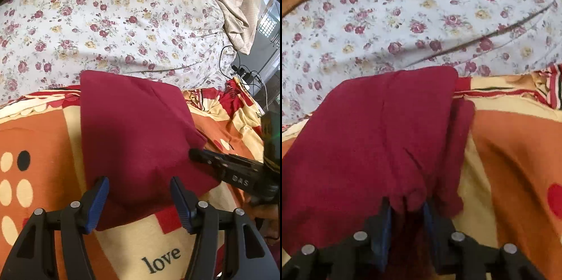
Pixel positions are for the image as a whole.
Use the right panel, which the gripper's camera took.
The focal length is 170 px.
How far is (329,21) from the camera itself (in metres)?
0.285

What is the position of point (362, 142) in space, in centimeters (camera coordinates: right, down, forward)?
(-5.3, 0.2, 14.7)

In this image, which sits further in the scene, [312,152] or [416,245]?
[312,152]

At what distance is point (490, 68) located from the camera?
28.2cm

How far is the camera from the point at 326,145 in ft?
0.524

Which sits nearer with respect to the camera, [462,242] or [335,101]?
[462,242]

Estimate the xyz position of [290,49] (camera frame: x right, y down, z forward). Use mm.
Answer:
(-332, -253, 307)

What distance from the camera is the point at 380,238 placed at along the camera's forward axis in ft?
0.228

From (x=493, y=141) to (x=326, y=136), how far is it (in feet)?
0.586

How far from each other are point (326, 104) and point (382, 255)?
0.671 ft

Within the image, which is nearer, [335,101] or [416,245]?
[416,245]

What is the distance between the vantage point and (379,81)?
0.199 meters

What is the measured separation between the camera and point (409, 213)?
4.20 inches

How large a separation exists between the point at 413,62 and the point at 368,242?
0.290 m

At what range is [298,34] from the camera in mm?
294

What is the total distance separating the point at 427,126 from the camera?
14.1 cm

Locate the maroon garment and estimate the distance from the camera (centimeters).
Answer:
(368, 142), 14.5 centimeters

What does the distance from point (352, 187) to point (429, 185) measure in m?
0.063
